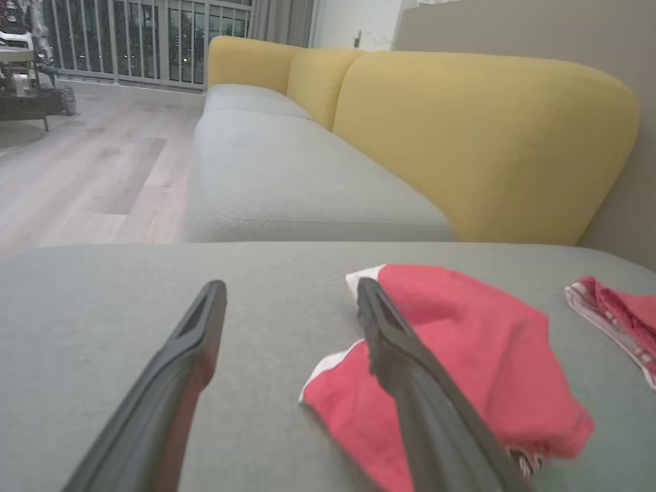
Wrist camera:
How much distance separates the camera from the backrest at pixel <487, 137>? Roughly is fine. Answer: 0.75 metres
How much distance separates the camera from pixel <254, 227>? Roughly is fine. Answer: 0.59 metres
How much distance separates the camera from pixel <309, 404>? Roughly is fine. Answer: 0.23 metres
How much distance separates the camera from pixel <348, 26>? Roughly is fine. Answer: 2.36 metres
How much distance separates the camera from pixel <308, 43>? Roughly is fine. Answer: 3.34 metres
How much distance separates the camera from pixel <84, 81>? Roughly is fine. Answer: 3.09 metres
